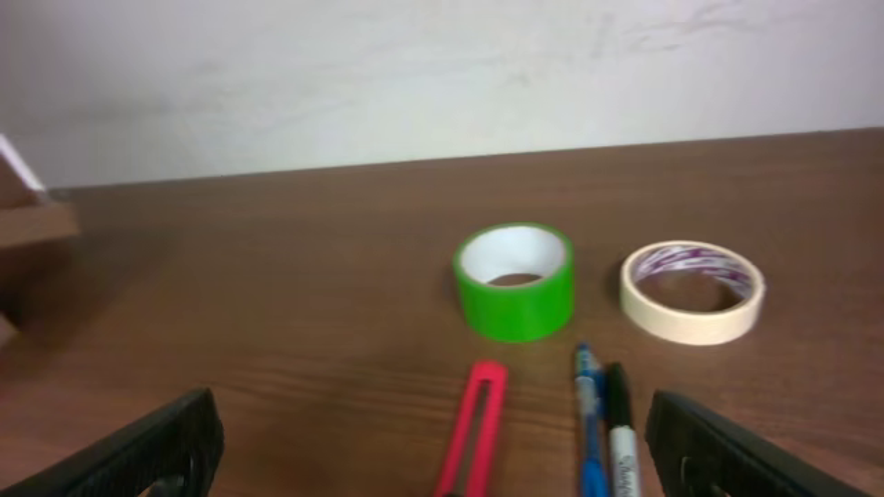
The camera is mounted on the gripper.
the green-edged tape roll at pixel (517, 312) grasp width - 8.2 centimetres
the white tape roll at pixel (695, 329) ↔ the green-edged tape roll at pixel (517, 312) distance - 11.8 centimetres
